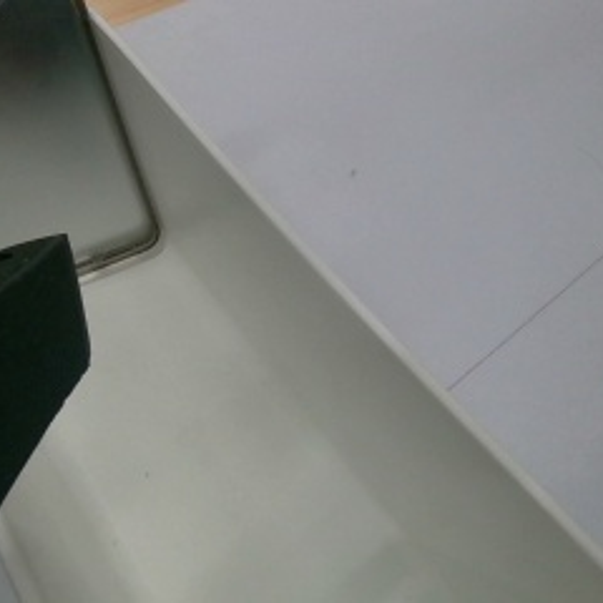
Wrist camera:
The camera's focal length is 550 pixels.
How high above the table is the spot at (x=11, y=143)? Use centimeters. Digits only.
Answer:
5.9
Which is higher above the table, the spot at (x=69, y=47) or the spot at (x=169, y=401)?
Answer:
spot at (x=69, y=47)
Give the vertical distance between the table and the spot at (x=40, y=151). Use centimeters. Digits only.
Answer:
5.4
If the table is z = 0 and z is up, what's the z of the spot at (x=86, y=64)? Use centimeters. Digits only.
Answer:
7.9
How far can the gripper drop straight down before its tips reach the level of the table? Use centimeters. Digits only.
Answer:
12.4
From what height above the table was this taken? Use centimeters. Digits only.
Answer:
21.4
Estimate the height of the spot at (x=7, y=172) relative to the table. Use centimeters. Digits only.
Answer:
5.0
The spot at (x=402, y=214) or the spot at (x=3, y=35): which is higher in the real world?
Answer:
spot at (x=3, y=35)
